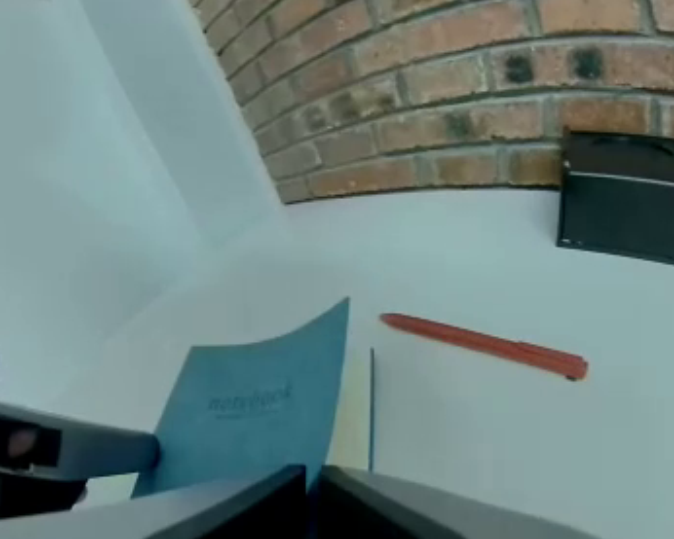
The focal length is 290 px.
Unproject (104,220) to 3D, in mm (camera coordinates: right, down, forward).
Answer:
(-415, -104, 450)

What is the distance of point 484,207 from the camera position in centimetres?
34.9

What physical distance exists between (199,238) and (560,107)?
62.2 centimetres

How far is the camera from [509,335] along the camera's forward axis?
0.181 metres

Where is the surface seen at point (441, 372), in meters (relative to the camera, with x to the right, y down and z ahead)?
(0.068, 0.064, 0.176)

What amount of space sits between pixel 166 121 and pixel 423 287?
1.835 feet

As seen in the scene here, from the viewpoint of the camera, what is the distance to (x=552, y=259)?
23.0 centimetres

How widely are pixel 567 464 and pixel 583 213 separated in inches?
7.91

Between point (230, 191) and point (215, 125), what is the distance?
0.466ft

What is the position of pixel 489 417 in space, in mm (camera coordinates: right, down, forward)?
(86, 78, 139)

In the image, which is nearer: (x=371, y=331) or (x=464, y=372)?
(x=464, y=372)

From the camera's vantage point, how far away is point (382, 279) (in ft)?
0.940

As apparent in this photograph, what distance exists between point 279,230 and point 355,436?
0.427m

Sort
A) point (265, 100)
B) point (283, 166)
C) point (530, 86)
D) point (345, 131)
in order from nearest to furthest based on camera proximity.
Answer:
point (530, 86)
point (345, 131)
point (265, 100)
point (283, 166)

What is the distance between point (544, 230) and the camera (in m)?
0.270

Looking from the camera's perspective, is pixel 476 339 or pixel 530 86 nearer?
pixel 476 339

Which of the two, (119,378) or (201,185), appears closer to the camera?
(119,378)

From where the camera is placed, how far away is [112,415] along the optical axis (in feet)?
0.811

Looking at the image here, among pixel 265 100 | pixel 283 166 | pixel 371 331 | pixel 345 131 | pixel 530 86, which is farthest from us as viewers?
pixel 283 166

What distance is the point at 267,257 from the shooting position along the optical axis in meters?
0.438

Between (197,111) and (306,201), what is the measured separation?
0.290m

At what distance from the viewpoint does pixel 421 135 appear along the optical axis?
412 millimetres

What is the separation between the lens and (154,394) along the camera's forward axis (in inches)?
10.03
